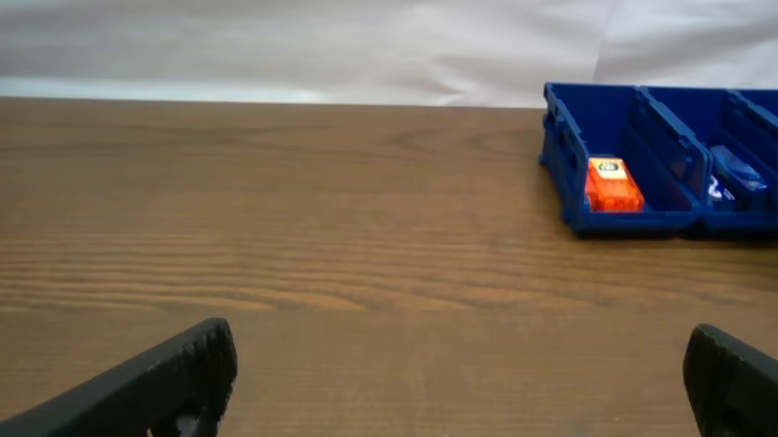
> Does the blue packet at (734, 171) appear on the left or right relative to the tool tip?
Easy: right.
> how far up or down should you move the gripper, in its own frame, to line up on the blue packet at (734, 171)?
You'd move 11.0 cm down.
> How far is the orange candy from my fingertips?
I estimate 33.1 cm.
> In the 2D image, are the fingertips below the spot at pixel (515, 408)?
No.
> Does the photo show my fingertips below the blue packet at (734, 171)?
Yes.
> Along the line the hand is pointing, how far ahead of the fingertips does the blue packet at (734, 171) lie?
Around 32.9 cm forward.
